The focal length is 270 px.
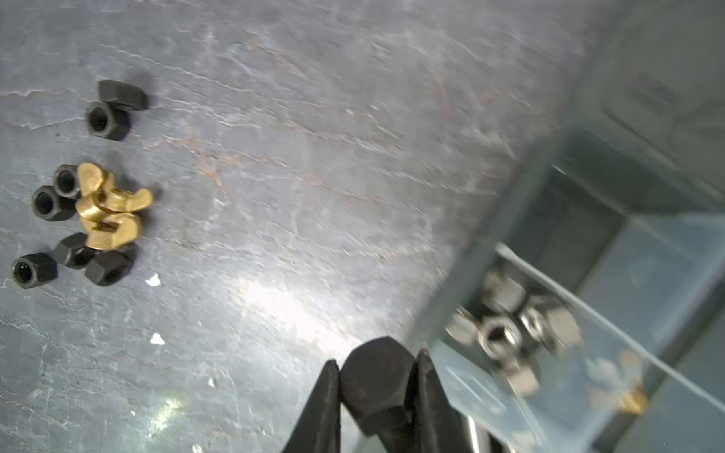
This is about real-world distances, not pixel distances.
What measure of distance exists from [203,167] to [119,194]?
2.24 inches

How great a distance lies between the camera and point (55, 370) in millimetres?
216

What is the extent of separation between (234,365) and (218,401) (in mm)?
29

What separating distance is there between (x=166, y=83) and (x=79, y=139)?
7.7 centimetres

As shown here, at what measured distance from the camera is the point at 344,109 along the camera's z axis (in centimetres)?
17.4

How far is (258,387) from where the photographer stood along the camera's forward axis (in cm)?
19.7

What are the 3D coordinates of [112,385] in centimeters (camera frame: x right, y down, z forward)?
(-18.8, 11.1, 21.1)

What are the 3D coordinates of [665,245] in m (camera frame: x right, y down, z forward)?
(0.149, 0.009, 0.128)

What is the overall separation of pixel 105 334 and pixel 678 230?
0.362 meters

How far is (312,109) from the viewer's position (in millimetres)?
177

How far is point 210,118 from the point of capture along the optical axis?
0.186 m

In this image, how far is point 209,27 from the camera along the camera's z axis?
18.1 centimetres

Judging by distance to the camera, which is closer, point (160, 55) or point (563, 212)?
point (563, 212)

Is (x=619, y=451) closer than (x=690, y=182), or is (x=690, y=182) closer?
(x=690, y=182)

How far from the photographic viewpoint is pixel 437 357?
0.155m

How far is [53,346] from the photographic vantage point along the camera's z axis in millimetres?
215

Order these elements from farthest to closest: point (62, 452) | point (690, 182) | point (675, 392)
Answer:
point (62, 452)
point (675, 392)
point (690, 182)

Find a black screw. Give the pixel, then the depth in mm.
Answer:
(375, 389), 78 mm
